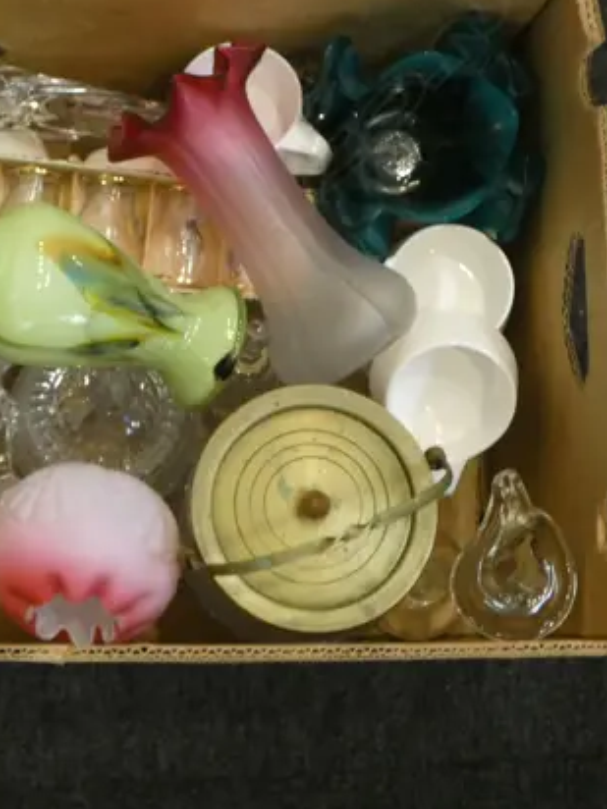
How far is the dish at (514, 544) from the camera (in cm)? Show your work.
Edges: (511, 469), (511, 640)
True size: about 11.2 cm
Apparent size = 640 - 469 = 171 px
Focal length: about 1660 px
Depth = focal length * true size / apparent size = 1660 * 11.2 / 171 = 108.7 cm
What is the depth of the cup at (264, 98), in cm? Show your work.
Edges: (201, 52), (325, 170)
True size: about 11.4 cm
Apparent size = sqrt((325 - 201)^2 + (170 - 52)^2) = 171 px
Depth = focal length * true size / apparent size = 1660 * 11.4 / 171 = 110.7 cm
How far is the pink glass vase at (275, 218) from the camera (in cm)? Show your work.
Edges: (174, 77), (382, 352)
True size: about 19.8 cm
Apparent size = sqrt((382 - 174)^2 + (352 - 77)^2) = 345 px
Depth = focal length * true size / apparent size = 1660 * 19.8 / 345 = 95.3 cm
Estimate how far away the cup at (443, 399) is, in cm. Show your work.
Edges: (403, 335), (503, 435)
True size: about 8.9 cm
Apparent size = sqrt((503 - 403)^2 + (435 - 335)^2) = 141 px
Depth = focal length * true size / apparent size = 1660 * 8.9 / 141 = 104.8 cm
